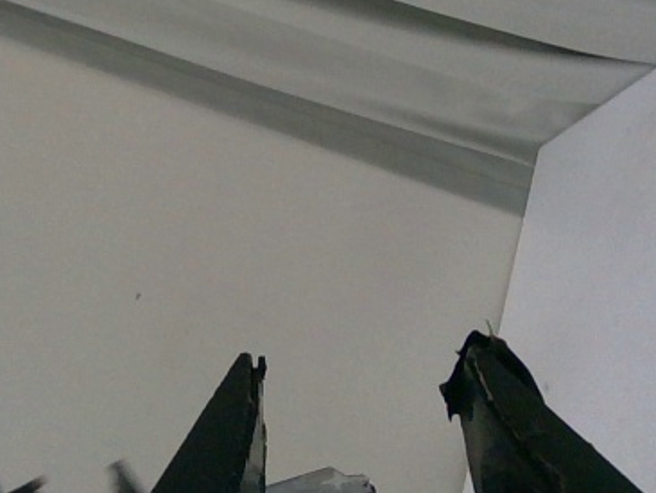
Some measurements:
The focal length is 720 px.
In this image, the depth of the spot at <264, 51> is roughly 773 millimeters.
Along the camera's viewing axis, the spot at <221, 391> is 88 millimeters out.
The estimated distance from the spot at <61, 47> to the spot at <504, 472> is 847 millimeters.
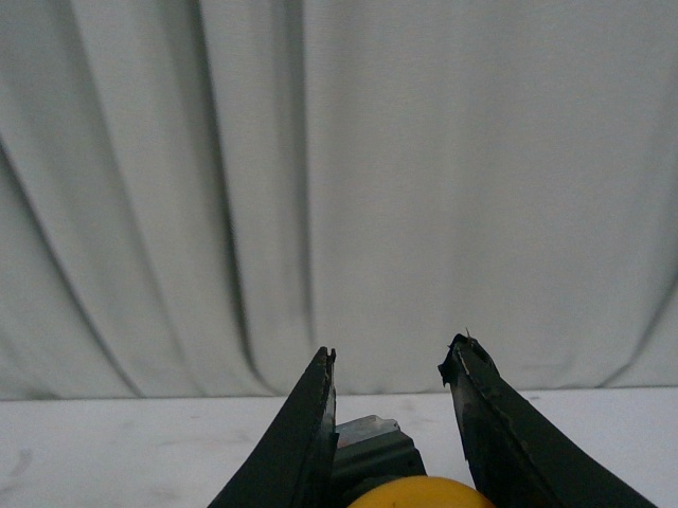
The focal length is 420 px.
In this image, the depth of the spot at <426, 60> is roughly 289 millimeters.
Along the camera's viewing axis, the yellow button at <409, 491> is 71 millimeters out.
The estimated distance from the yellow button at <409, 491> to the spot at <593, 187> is 339 millimeters.
